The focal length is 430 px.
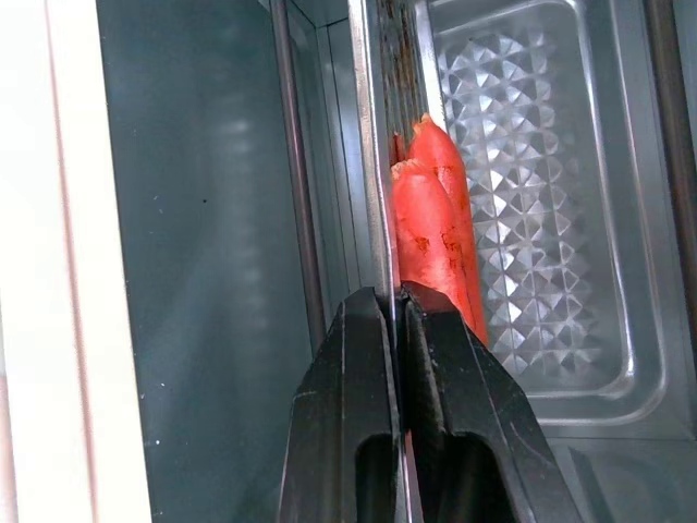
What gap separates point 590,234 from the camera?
25.3 centimetres

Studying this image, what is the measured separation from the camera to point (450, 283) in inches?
4.04

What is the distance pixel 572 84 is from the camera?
247 mm

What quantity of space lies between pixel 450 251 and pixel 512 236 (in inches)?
7.17

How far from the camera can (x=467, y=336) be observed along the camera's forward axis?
0.070m

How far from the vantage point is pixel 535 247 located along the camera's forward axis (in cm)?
26.4

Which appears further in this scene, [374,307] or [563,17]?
[563,17]

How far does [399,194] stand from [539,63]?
0.675ft

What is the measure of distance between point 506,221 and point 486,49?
4.20 inches

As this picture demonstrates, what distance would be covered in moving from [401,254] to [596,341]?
0.215 meters

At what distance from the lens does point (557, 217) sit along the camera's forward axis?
0.258 meters

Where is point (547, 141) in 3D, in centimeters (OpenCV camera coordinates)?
(12.2, -7.2, 25.5)

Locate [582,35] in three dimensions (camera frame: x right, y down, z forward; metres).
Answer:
(0.135, -0.128, 0.240)

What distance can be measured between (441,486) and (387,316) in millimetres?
33

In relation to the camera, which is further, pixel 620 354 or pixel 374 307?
pixel 620 354

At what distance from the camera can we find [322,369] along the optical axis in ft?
0.220

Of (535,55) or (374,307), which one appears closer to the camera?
(374,307)

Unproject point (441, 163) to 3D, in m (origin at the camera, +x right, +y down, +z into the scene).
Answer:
(0.030, -0.030, 0.133)

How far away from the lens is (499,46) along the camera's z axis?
0.259 m

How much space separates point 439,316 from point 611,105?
0.769 feet

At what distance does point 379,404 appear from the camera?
61 mm
